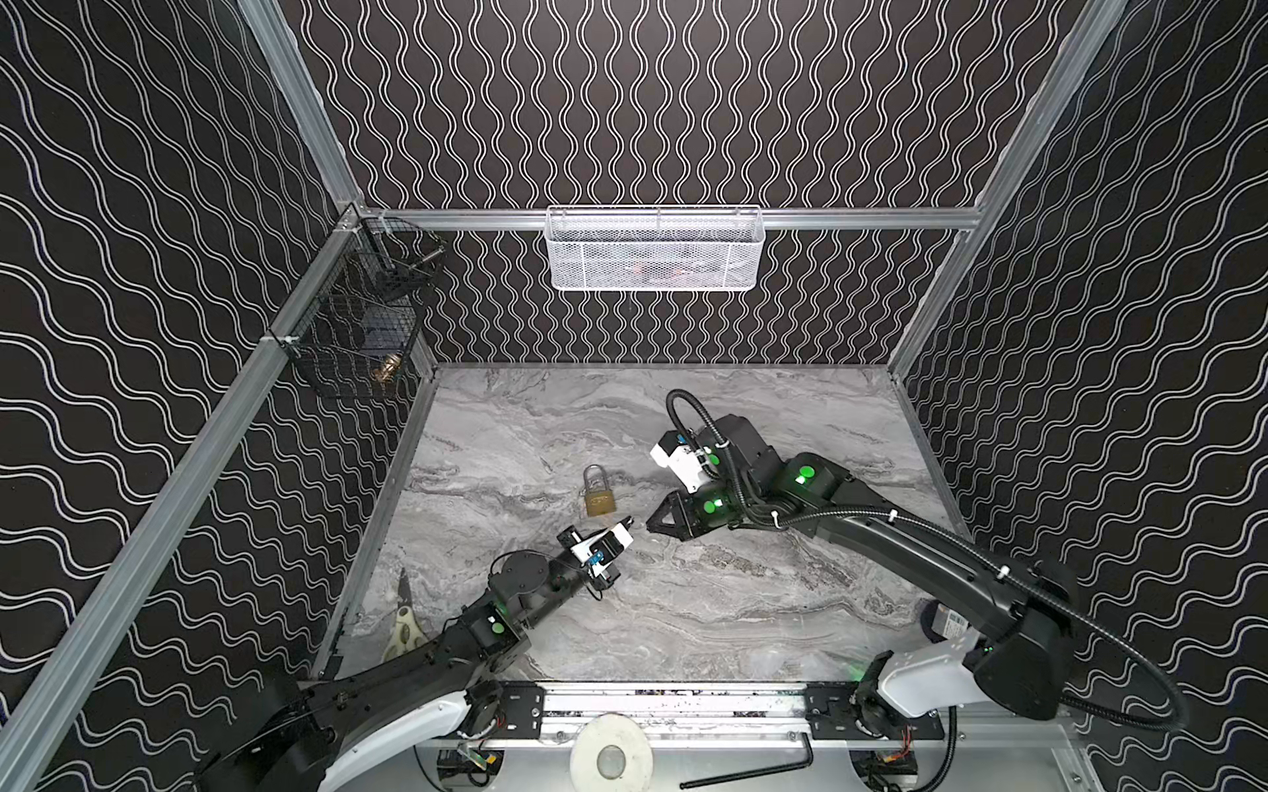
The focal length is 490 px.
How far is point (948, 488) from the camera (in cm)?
107.1
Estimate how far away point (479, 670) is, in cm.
58.0
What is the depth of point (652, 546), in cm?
93.6
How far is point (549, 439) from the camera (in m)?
1.094
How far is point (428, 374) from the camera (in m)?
1.253
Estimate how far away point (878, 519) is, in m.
0.488
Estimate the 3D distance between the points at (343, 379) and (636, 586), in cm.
66.5
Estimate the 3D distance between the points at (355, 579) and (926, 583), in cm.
95.5
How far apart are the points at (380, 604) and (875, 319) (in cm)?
119.6
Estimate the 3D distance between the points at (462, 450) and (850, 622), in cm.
83.3
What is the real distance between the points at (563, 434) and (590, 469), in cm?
11.3
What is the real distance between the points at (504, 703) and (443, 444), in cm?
54.1
